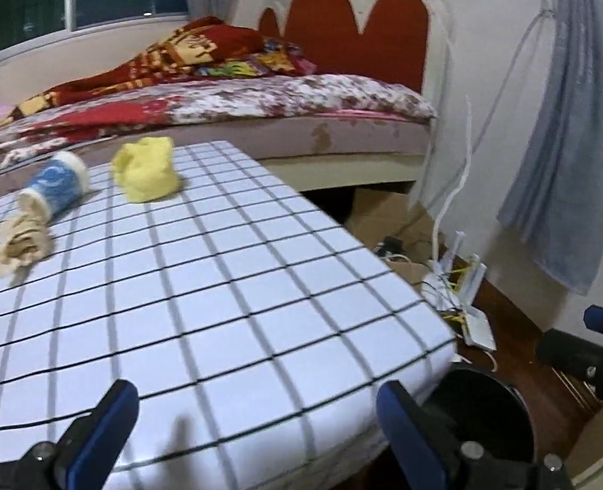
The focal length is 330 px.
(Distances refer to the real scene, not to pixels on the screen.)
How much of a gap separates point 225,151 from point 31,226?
33.3cm

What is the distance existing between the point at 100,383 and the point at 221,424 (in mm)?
77

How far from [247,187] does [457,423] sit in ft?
1.711

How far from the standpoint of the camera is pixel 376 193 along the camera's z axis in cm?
104.6

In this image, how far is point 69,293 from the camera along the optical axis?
20.8 centimetres

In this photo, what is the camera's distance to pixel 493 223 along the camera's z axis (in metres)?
0.873

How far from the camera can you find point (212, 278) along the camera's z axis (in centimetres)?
23.4

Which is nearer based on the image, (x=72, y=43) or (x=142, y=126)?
(x=142, y=126)

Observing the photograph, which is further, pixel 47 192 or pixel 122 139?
pixel 122 139

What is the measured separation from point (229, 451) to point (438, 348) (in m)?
0.145

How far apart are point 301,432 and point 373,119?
2.733ft

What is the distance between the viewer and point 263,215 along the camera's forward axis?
0.323m

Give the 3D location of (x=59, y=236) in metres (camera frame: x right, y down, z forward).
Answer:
(-0.258, -0.019, 0.280)

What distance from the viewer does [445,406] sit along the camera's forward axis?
1.537 feet

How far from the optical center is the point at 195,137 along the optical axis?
607 millimetres

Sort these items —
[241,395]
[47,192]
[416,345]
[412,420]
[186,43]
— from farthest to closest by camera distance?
[186,43]
[47,192]
[416,345]
[241,395]
[412,420]

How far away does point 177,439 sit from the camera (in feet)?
0.417

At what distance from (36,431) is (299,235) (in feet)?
0.836

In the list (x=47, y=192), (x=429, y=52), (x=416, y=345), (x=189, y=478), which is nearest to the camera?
(x=189, y=478)

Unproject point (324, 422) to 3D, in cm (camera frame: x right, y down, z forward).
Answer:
(1.4, 9.1, 15.1)

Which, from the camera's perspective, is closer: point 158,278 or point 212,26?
point 158,278

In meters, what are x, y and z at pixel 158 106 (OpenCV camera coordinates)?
(-0.273, -0.291, 0.568)

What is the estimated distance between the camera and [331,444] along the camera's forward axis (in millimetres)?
156
